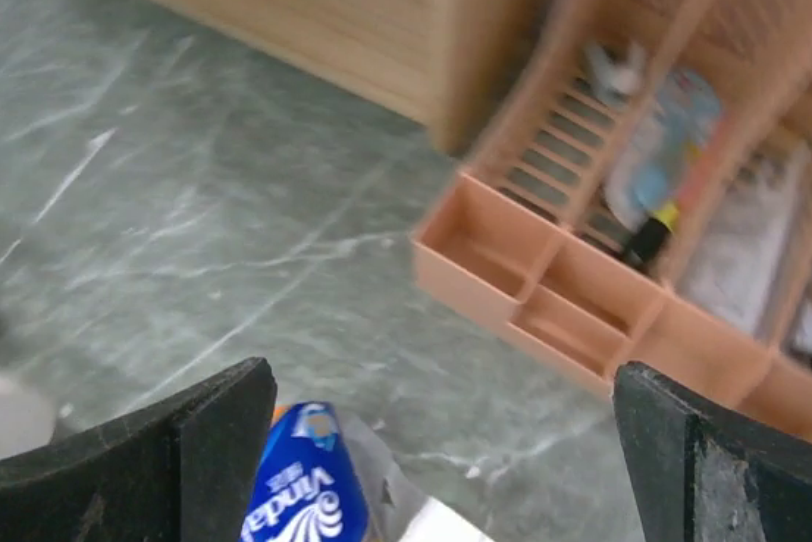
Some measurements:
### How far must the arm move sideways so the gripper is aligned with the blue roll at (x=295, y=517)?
Approximately 90 mm left.

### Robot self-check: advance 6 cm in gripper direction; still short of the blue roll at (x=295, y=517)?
nope

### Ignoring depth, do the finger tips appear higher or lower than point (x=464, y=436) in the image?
In the image, the finger tips appear higher than point (x=464, y=436).

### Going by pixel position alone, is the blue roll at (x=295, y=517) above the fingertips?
Nope.

